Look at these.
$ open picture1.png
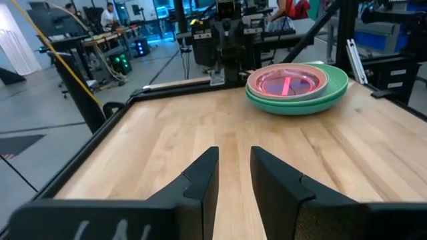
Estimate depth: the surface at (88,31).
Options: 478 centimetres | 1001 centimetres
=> 478 centimetres
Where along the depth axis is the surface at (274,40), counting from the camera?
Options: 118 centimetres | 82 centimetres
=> 118 centimetres
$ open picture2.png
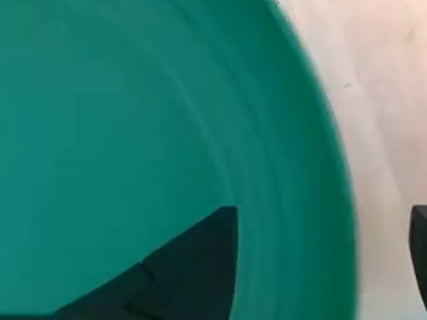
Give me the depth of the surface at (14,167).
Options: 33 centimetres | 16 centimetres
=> 16 centimetres
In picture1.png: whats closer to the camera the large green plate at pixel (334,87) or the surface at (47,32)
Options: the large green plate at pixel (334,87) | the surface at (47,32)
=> the large green plate at pixel (334,87)
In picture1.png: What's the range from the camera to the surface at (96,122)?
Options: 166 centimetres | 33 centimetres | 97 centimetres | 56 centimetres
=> 166 centimetres
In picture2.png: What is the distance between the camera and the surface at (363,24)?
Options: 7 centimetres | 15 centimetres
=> 15 centimetres
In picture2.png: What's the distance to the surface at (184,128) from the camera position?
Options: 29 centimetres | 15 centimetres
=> 15 centimetres
